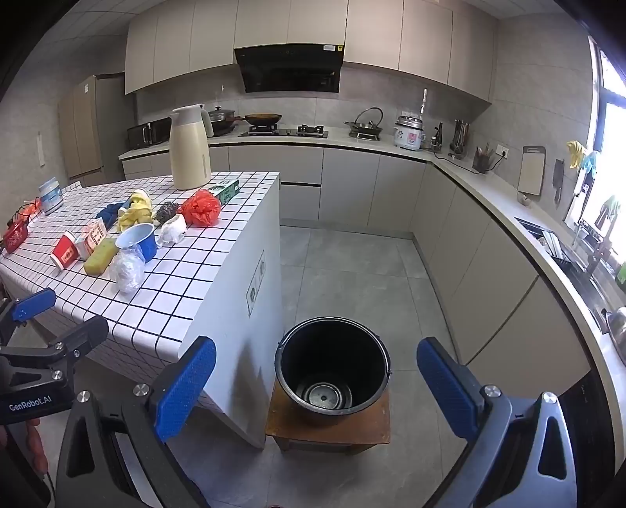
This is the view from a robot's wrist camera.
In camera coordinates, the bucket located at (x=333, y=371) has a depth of 64.6 centimeters.
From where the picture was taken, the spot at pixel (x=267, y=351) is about 83.3 centimeters away.
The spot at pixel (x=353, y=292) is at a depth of 154.1 centimeters.
